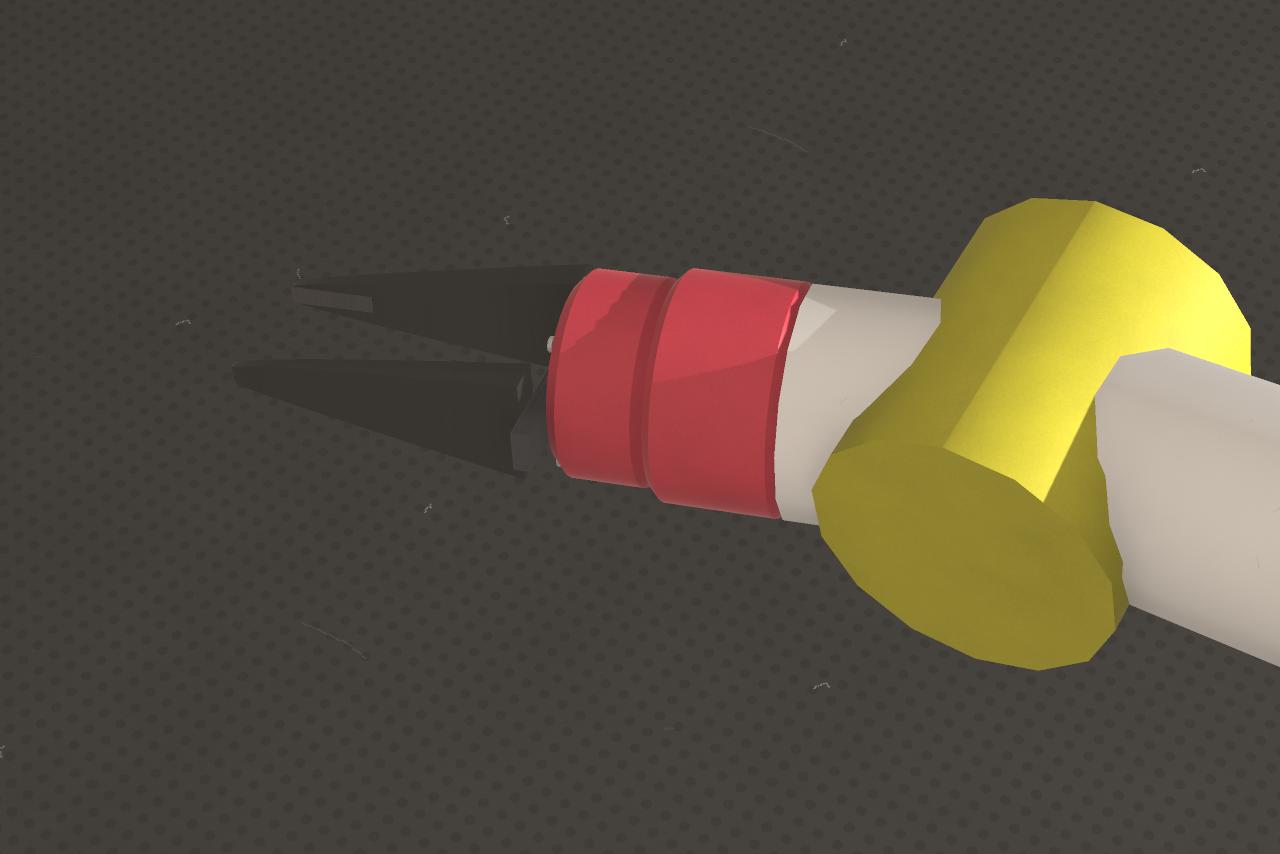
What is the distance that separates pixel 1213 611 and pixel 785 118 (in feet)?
1.879

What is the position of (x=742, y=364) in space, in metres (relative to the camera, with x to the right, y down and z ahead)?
(0.030, -0.018, 0.677)

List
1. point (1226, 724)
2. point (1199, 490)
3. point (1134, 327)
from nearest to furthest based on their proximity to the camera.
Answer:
point (1199, 490) → point (1134, 327) → point (1226, 724)

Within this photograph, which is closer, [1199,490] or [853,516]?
[1199,490]

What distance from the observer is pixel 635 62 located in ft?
3.867

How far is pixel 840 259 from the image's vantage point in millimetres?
1099

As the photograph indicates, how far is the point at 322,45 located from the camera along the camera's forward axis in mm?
1188

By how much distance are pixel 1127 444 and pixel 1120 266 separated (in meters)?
0.061

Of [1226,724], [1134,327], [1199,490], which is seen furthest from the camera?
[1226,724]

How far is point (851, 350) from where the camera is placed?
0.672m

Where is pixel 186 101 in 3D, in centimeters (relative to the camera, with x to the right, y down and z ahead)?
(-22.5, -16.2, 116.6)

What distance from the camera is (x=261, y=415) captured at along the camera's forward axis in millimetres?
1048

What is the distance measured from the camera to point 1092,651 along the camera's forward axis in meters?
0.663

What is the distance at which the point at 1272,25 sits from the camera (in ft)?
3.903

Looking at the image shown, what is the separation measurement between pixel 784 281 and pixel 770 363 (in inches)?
1.42

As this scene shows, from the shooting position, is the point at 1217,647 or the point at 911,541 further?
the point at 1217,647

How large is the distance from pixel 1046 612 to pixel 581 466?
0.146m

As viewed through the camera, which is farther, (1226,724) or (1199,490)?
(1226,724)

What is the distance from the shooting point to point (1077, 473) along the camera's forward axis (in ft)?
2.075

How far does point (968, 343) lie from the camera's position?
25.90 inches

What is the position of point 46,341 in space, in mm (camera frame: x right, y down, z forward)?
(-272, -39, 1075)

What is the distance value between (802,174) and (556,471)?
0.210 metres

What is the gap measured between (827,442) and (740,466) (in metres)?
0.028
